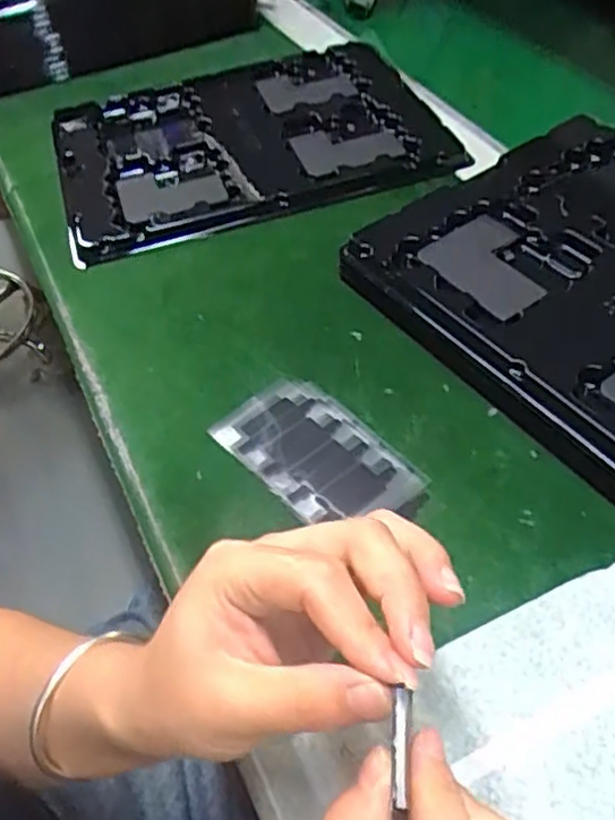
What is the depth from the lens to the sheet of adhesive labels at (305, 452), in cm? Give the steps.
Edges: (269, 386), (410, 517)
Actual size parallel to the image plane ≈ 10.1 cm
Apparent size = sqrt((410 - 269)^2 + (517 - 386)^2) = 192 px
Focal length ≈ 730 px
Distance from the camera = focal length * actual size / apparent size = 730 * 10.1 / 192 = 38.4 cm
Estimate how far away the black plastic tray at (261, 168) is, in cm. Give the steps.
Edges: (62, 204), (432, 110)
Actual size parallel to the image plane ≈ 31.1 cm
Apparent size = sqrt((432 - 62)^2 + (204 - 110)^2) = 382 px
Distance from the camera = focal length * actual size / apparent size = 730 * 31.1 / 382 = 59.4 cm
